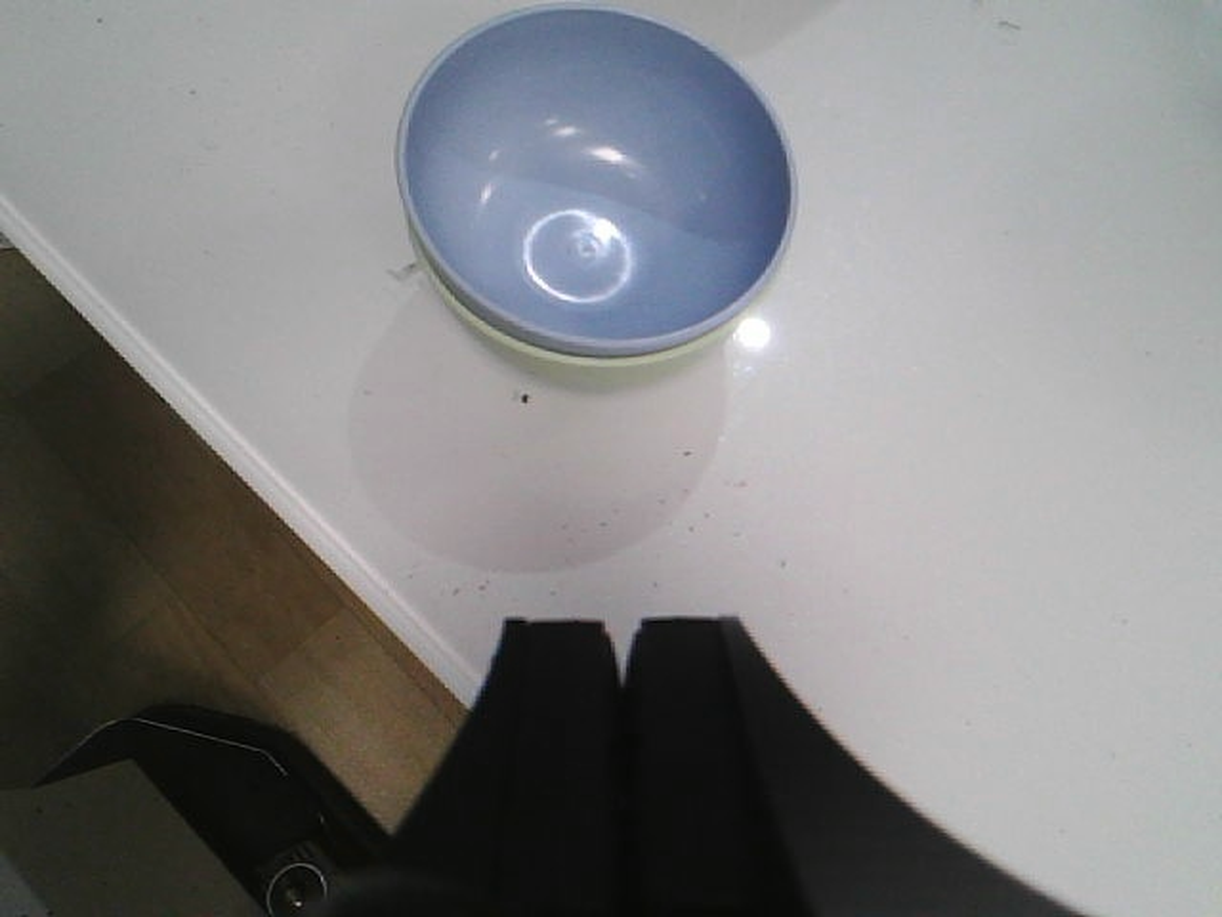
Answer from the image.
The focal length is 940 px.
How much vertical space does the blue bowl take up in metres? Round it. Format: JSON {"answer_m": 0.08}
